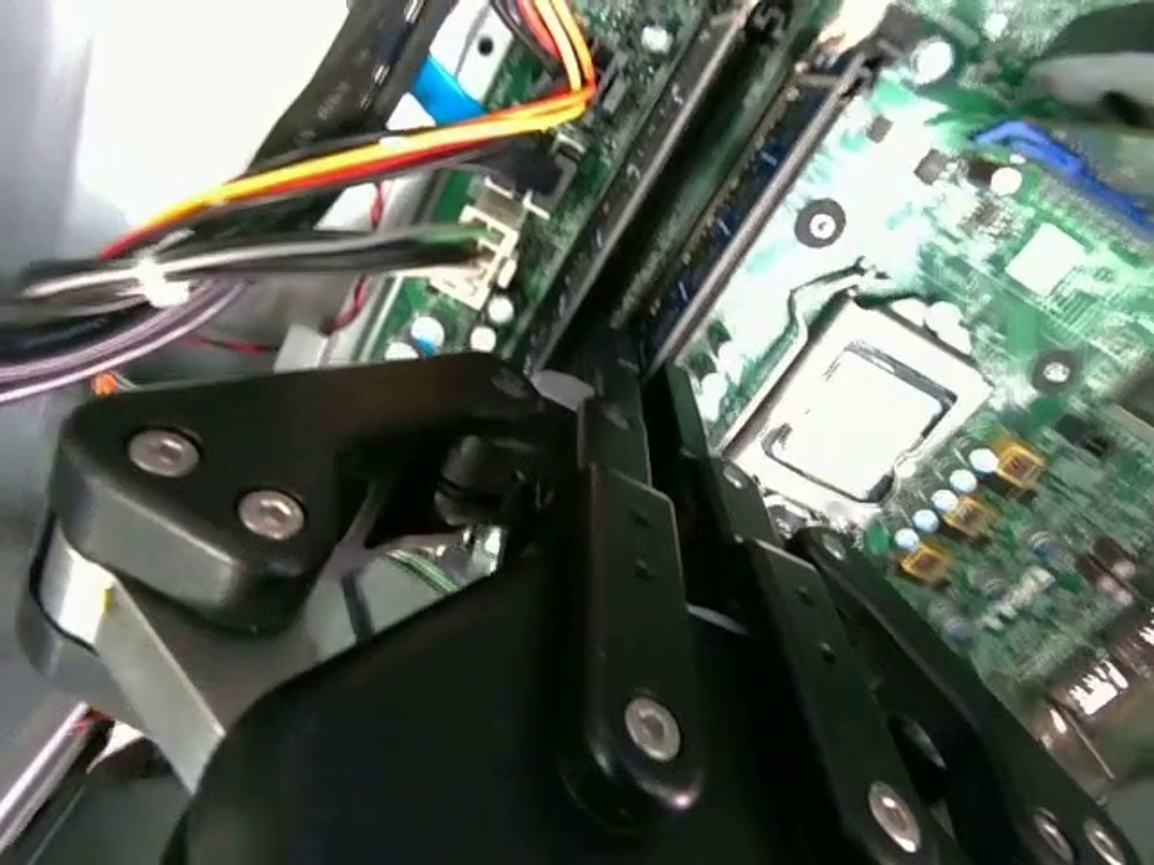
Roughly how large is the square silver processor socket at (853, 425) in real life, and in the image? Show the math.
Actual size: about 5.4 cm
Edge pixels: (796, 499), (926, 331)
Size in pixels = sqrt((926 - 796)^2 + (499 - 331)^2) = 212 px
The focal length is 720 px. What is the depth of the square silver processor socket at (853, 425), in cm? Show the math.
Depth = focal length * actual size / size in pixels = 720 * 5.4 / 212 = 18.3 cm
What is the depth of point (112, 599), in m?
0.073
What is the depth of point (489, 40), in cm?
15.6
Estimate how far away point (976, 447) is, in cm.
18.8
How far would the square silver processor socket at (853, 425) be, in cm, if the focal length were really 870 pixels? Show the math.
Depth = focal length * actual size / size in pixels = 870 * 5.4 / 212 = 22.2 cm
